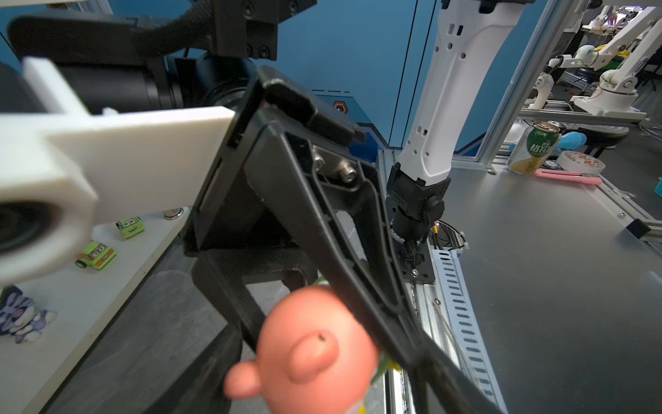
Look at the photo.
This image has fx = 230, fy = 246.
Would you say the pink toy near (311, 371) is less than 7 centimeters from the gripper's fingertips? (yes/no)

Yes.

